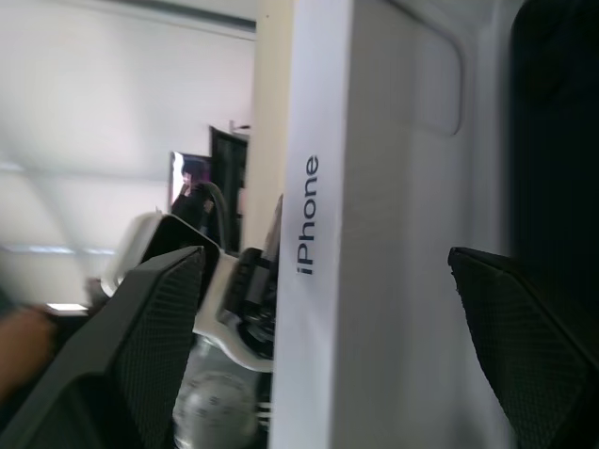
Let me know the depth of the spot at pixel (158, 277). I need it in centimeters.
7.4 cm
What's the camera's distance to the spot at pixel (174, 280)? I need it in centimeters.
7.9 cm
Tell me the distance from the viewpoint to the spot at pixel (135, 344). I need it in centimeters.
6.1 cm
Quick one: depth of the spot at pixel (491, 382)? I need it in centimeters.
8.0 cm
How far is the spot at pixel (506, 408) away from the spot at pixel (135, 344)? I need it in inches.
2.9 in
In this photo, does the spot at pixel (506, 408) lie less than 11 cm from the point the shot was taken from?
Yes
